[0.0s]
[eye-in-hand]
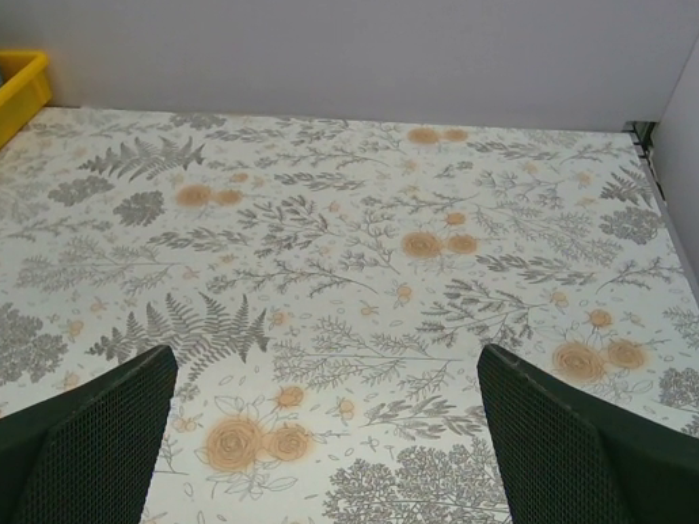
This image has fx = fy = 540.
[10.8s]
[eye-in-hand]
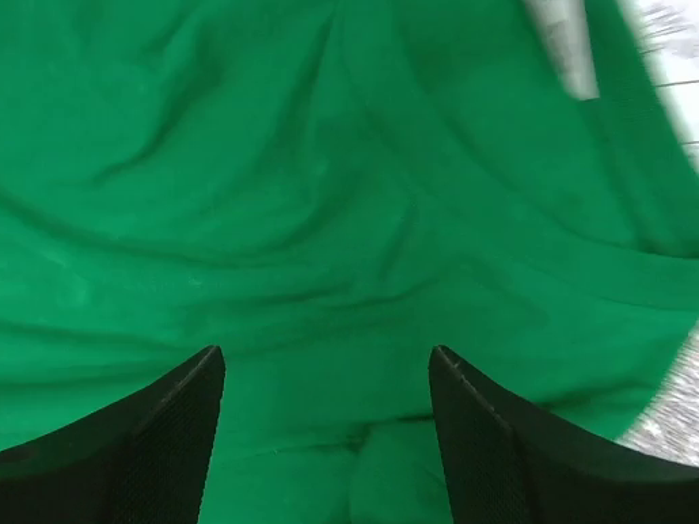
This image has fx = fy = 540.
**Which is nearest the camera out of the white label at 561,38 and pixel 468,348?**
white label at 561,38

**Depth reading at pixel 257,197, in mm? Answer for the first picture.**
595

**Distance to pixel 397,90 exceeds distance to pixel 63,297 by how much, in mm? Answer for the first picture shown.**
217

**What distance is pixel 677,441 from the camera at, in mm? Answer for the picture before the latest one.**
83

